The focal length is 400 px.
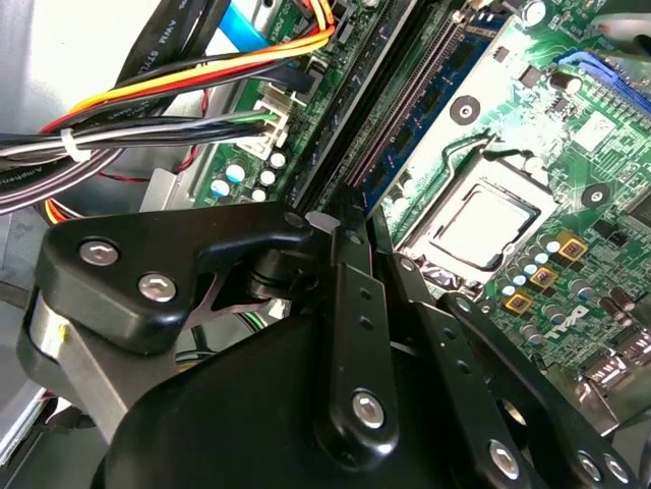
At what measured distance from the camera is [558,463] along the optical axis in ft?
0.268

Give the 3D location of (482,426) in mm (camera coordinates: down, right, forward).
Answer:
(34, 29, 73)

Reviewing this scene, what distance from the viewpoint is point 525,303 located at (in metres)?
0.201

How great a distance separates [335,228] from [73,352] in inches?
3.19

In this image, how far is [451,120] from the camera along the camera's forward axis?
6.30 inches

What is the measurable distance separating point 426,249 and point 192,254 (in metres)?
0.128

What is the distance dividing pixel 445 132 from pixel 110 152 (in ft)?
0.401

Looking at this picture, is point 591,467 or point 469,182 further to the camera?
point 469,182

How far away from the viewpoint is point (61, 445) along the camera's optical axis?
0.665 ft

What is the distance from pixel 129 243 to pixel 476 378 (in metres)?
0.077

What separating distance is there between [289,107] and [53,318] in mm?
104

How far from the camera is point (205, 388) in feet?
0.212

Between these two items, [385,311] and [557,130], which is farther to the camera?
[557,130]

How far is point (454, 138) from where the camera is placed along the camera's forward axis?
0.537 ft

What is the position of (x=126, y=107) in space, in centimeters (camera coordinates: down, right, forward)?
(-3.7, -5.4, 11.0)

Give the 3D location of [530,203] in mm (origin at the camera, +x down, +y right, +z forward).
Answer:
(-17, 90, 175)

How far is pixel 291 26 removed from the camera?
14.4 centimetres

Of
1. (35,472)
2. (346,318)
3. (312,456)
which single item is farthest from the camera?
(35,472)

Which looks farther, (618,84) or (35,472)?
(35,472)

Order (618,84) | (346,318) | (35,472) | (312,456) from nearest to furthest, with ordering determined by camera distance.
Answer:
(312,456), (346,318), (618,84), (35,472)

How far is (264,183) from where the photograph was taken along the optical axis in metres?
0.164

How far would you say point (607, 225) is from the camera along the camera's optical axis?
7.30 inches

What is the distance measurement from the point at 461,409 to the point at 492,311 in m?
0.151
